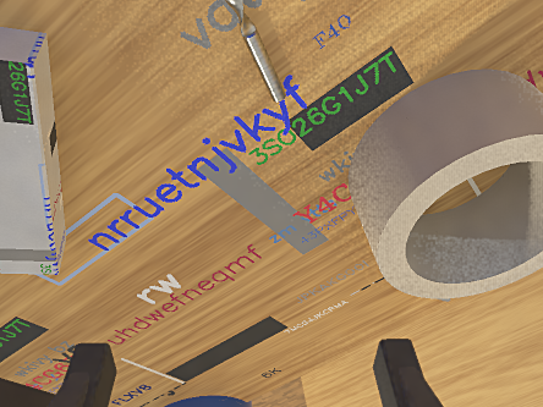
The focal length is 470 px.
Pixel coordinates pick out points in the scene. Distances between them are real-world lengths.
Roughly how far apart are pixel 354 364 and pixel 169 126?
1.747ft

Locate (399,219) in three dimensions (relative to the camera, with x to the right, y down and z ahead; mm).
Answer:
(52, 6, 191)

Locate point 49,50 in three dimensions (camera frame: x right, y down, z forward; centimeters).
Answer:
(-8.1, -5.6, 17.1)

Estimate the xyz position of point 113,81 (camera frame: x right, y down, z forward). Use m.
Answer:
(-0.061, -0.047, 0.183)

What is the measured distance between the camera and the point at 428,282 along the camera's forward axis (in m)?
0.227

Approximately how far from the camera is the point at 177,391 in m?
0.369

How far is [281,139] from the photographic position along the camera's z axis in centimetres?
21.5

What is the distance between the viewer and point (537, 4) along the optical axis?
18.8cm

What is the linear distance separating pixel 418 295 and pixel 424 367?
401 millimetres

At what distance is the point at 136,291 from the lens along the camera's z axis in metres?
0.275

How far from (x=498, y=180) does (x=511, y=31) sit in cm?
8.7

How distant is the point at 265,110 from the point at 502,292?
1.606 ft

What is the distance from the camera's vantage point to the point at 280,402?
2.348 m

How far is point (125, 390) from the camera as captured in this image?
13.98 inches

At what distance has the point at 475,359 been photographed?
552 mm

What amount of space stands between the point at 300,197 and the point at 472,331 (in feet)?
1.414

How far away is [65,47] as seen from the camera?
0.562 ft
